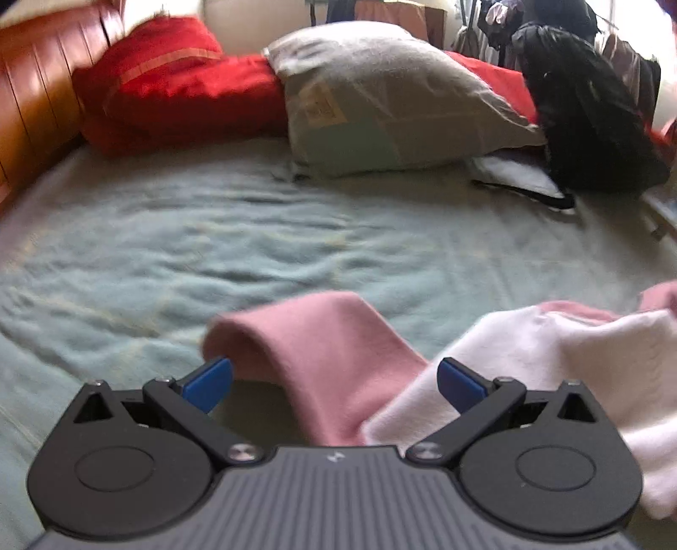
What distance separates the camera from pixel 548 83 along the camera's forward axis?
1.331 feet

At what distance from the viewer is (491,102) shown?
43.3cm

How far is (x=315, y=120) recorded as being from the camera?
43.9 centimetres

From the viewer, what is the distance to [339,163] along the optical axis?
0.444m

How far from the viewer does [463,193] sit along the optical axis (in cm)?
42.4

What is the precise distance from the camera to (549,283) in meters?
0.298

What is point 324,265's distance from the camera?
0.314 meters

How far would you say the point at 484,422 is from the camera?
0.070 metres

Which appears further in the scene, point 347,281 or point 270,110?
point 270,110

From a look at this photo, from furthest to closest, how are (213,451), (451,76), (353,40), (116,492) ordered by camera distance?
(353,40) → (451,76) → (213,451) → (116,492)

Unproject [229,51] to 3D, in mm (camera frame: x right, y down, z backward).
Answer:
(-763, -1682, -1719)

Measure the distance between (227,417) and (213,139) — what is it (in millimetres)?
557

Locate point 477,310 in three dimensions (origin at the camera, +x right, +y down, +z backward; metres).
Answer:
(0.134, 0.025, -0.274)

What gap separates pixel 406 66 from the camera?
0.439 metres

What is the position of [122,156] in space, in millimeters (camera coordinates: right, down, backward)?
(-495, -296, -561)

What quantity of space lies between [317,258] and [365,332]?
0.119 m

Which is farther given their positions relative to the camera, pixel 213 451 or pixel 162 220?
pixel 162 220

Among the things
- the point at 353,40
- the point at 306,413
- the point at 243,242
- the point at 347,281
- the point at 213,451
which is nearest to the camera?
the point at 213,451

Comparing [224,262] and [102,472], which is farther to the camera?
[224,262]

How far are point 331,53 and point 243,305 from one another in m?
0.515

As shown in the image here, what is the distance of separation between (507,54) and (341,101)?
150.4 cm

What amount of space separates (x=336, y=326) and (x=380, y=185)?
0.286 metres

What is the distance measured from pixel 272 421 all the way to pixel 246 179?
0.362 m
